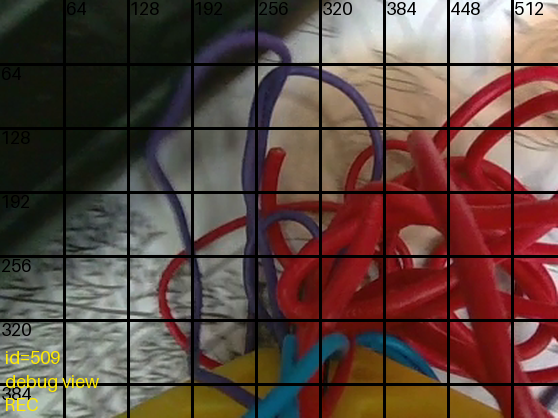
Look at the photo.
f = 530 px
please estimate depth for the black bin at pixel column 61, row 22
roughly 63 millimetres
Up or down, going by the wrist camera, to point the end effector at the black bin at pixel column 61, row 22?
up
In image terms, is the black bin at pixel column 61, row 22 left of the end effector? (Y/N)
Y
